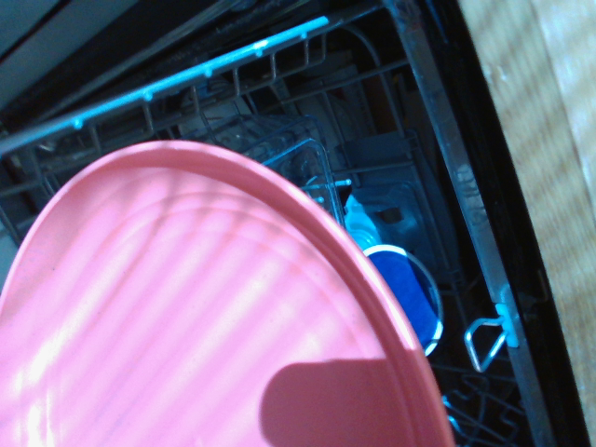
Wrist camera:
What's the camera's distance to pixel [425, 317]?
392 mm
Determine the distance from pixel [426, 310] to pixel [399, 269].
33 mm
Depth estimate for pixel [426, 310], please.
393 mm
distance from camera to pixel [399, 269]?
397 mm
